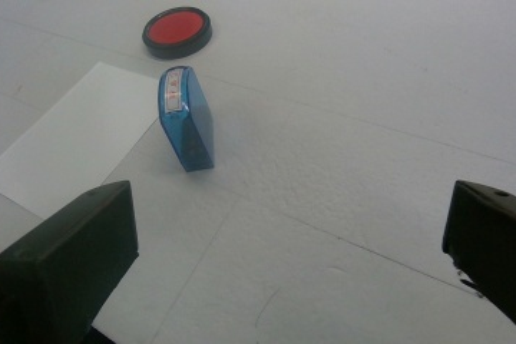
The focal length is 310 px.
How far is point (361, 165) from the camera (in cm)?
20.7
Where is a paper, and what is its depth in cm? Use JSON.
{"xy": [59, 161], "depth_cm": 24.7}
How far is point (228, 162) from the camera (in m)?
0.223
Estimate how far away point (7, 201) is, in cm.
23.3
